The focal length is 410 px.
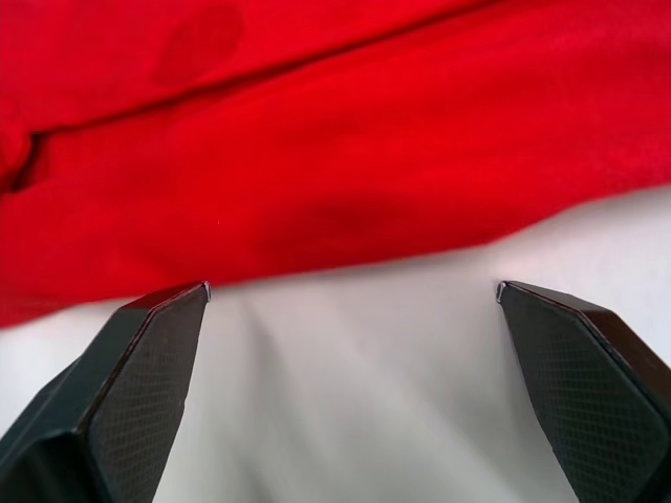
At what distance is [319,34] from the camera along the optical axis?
11.7cm

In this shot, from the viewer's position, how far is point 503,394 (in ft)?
0.320

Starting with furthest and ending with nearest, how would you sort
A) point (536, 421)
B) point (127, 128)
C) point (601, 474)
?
point (127, 128) → point (536, 421) → point (601, 474)

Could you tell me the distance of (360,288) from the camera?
0.115 metres

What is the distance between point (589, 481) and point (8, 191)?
0.760 ft

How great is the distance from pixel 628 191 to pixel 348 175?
6.1 cm

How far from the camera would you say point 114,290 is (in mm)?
140

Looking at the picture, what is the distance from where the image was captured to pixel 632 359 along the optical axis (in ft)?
0.204

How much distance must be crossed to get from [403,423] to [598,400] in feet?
0.172

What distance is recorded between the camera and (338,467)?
113 millimetres

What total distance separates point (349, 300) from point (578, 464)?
0.064 metres

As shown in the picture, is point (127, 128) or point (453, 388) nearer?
point (453, 388)

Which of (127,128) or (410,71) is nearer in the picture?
(410,71)

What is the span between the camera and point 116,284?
0.139 metres

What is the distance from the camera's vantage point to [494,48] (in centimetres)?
9.2

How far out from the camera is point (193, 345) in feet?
0.312

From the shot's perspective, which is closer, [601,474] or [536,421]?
[601,474]

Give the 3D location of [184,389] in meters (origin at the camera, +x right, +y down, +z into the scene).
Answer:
(-0.032, 0.030, 0.087)

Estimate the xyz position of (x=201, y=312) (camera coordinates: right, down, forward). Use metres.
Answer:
(-0.033, 0.016, 0.102)

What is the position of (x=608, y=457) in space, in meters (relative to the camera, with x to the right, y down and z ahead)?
(0.043, 0.033, 0.064)

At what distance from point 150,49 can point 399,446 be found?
0.529 feet

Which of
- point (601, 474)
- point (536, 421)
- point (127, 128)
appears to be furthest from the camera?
point (127, 128)
